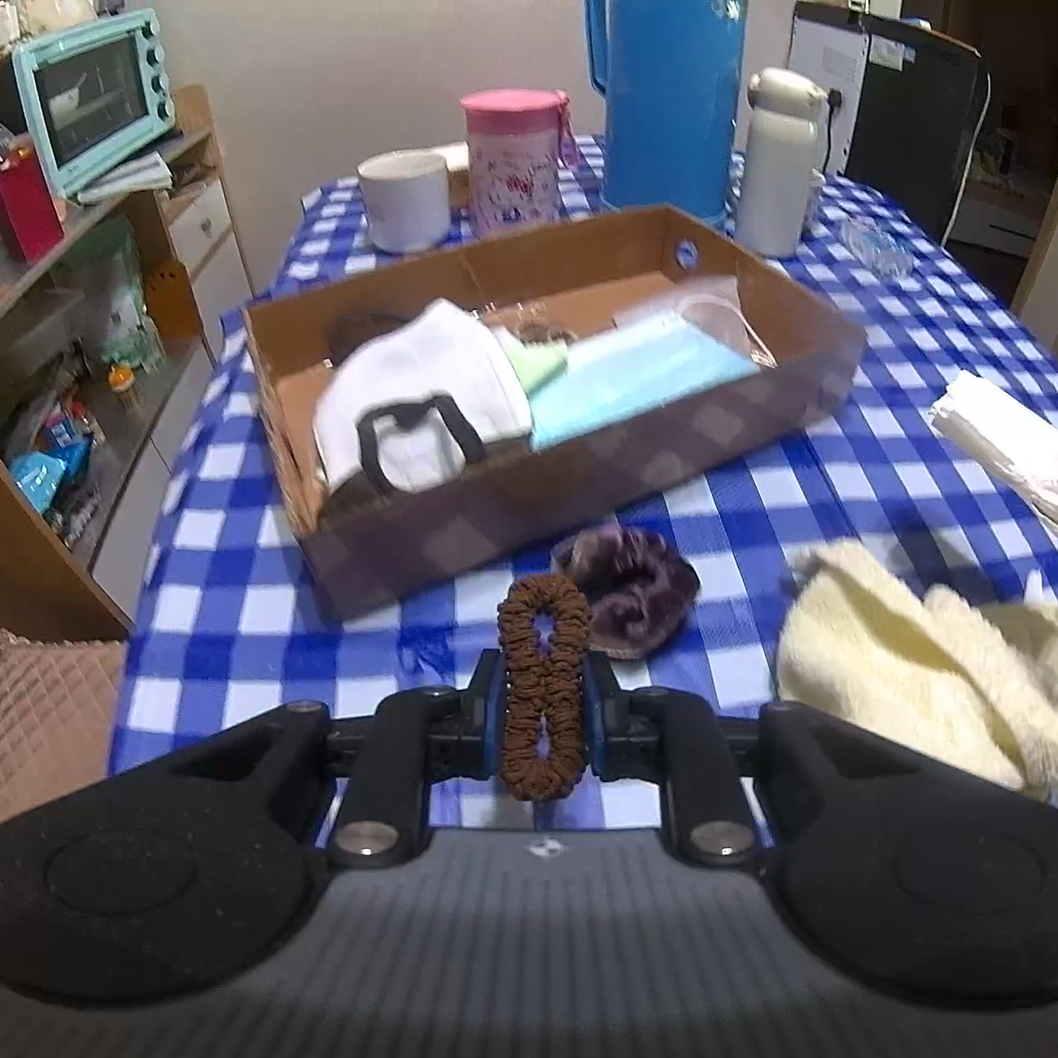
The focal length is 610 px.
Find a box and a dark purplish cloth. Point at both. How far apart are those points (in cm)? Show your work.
Box: pixel (369, 553), depth ≈ 24.8 cm
Dark purplish cloth: pixel (636, 582), depth ≈ 26.2 cm
Difference across the image ≈ 11.5 cm
Depth difference = 26.2 - 24.8 = 1.4 cm
Distance = √(difference across the image² + depth difference²) = √(11.5² + 1.4²) = 11.6 cm
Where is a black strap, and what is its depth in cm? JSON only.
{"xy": [406, 413], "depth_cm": 30.3}
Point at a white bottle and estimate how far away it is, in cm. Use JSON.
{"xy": [786, 104], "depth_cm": 41.3}
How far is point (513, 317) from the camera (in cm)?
43.8
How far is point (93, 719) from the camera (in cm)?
53.7
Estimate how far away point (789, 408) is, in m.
0.332
